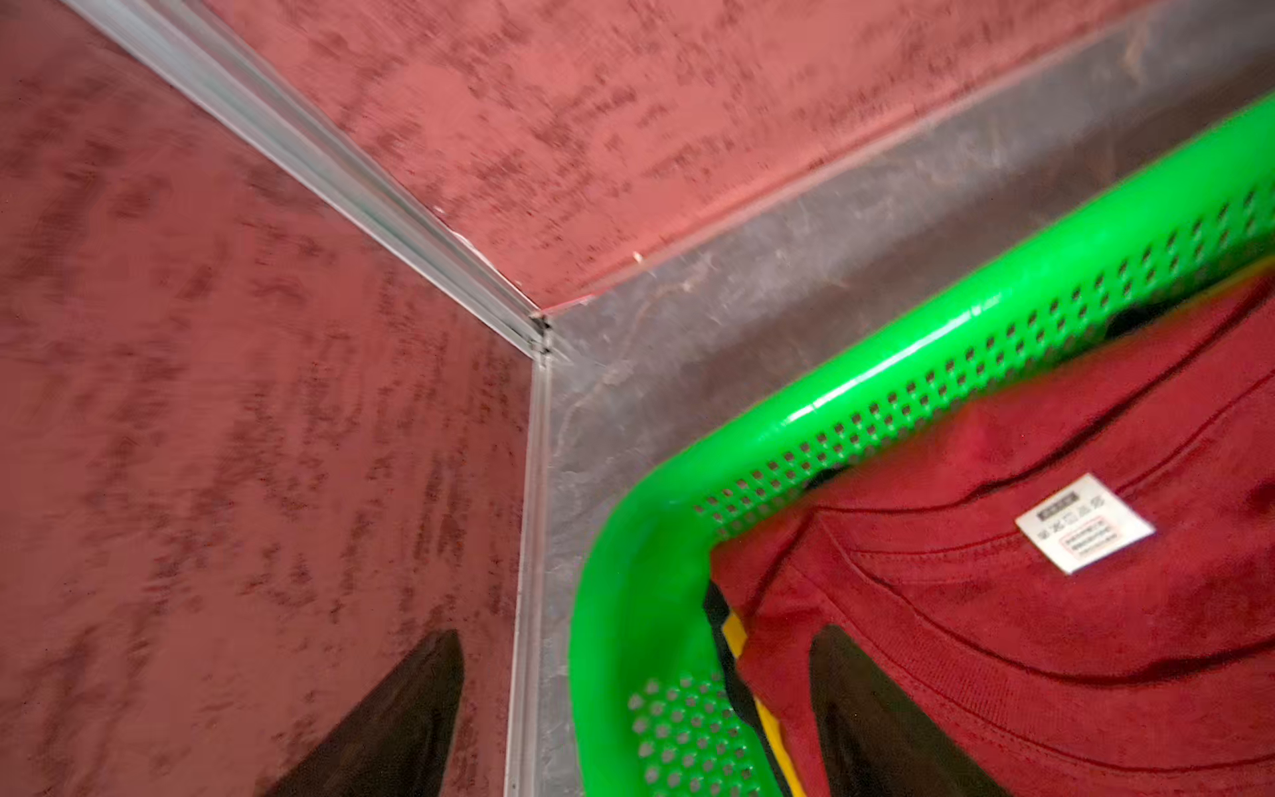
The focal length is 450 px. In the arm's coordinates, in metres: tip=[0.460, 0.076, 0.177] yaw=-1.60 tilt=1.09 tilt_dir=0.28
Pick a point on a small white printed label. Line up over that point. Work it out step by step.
Small white printed label: pixel (1082, 521)
Spot straight below the gripper: (765, 661)
Gap right in the image: about 0.107 m
Gap up in the image: about 0.035 m
Image right, in the arm's axes = (cos(yaw), sin(yaw)) = (cos(-1.60), sin(-1.60)) = (-0.029, -1.000)
Image up, in the arm's axes = (-sin(yaw), cos(yaw)) = (1.000, -0.029)
Move = gap right * image right + gap up * image up = 0.107 * (-0.029, -1.000) + 0.035 * (1.000, -0.029) = (0.032, -0.108) m
Target = tip + move = (0.460, 0.076) + (0.032, -0.108) = (0.492, -0.032) m
Distance to move = sqrt(0.032^2 + (-0.108)^2) = 0.113 m
Lined up before moving (within 0.02 m)? 0.113 >= 0.02, so no
